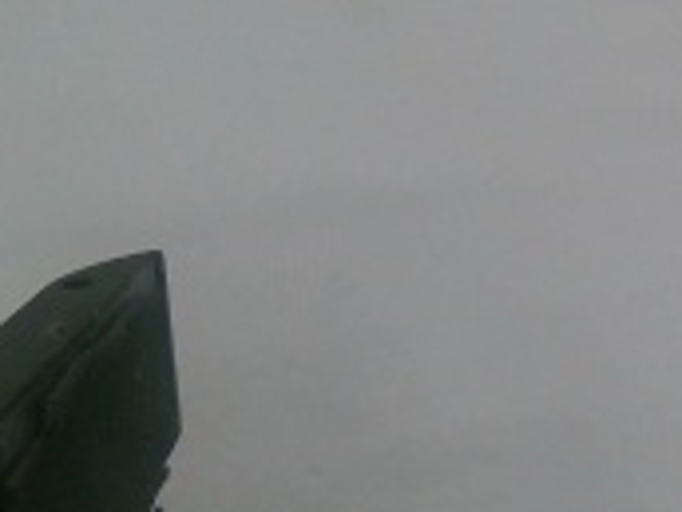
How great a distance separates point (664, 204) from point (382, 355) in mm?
84

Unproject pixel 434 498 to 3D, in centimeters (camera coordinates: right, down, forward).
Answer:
(1.7, 4.4, 15.4)

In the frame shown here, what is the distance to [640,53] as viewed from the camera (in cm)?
23.9

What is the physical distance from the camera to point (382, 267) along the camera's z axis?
0.186 meters

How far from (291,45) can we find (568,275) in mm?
95

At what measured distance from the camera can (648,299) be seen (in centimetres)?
18.5

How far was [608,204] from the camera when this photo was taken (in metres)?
0.202

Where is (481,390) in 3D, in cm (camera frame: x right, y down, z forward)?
(2.8, 2.7, 16.9)

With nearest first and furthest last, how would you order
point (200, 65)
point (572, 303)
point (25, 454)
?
point (25, 454), point (572, 303), point (200, 65)

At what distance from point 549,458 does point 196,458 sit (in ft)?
0.215

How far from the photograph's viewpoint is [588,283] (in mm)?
187

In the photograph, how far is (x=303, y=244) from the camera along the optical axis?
7.39 inches

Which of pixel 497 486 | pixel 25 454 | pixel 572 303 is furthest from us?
pixel 572 303

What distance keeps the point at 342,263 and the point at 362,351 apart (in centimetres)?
2.2

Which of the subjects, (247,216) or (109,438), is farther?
(247,216)

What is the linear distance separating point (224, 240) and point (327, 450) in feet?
0.174

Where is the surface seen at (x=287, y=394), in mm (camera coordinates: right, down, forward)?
(-10, 27, 166)

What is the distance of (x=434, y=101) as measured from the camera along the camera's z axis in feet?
0.719

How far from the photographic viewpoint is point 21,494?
0.226 feet

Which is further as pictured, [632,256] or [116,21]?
[116,21]

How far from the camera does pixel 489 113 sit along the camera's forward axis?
0.218m

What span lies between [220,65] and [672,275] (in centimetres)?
12.1

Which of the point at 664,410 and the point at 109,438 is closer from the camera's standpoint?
the point at 109,438
